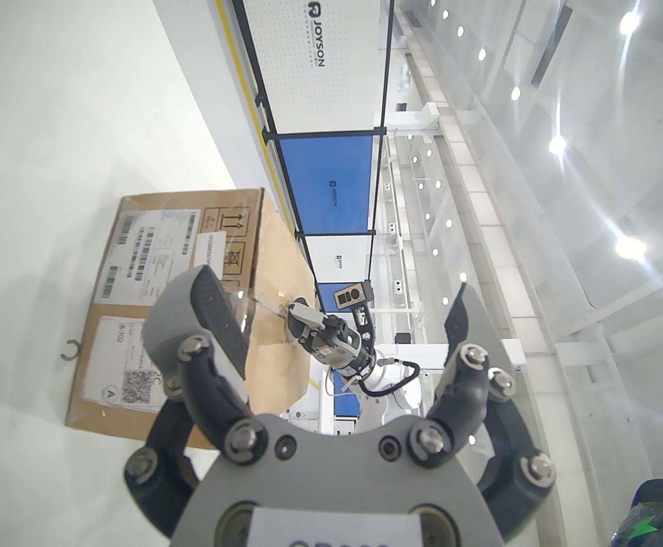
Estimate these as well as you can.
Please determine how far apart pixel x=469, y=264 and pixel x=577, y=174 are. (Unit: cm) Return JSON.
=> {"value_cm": 243}
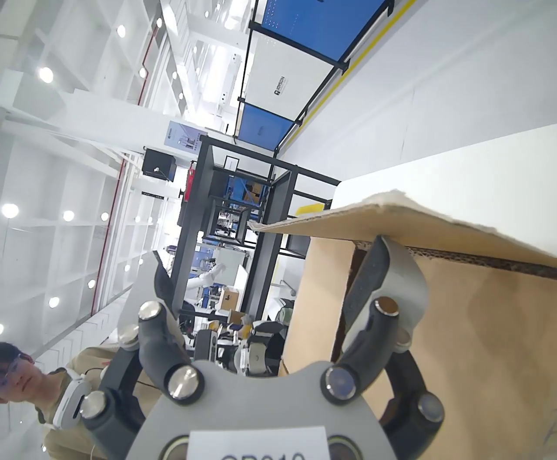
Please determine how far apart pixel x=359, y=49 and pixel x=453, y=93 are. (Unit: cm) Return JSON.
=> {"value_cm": 171}
